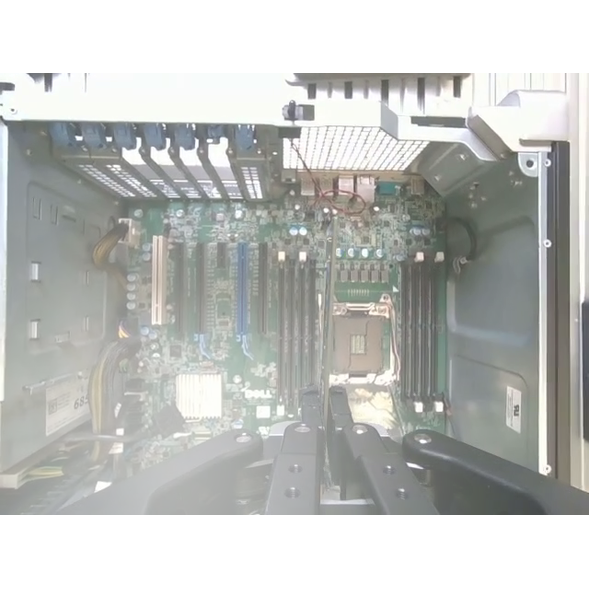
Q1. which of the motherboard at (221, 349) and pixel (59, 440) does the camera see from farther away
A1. The motherboard at (221, 349)

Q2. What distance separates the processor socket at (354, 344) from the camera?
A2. About 14.4 in

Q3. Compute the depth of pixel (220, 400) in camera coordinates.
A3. About 14.0 in

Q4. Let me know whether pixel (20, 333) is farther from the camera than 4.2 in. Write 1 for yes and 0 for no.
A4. 1

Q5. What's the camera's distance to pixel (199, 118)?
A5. About 8.4 in

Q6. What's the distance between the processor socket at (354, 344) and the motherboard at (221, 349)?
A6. About 5.3 in

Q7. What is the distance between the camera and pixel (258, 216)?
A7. About 14.4 in

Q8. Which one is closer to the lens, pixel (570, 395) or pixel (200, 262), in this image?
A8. Pixel (570, 395)

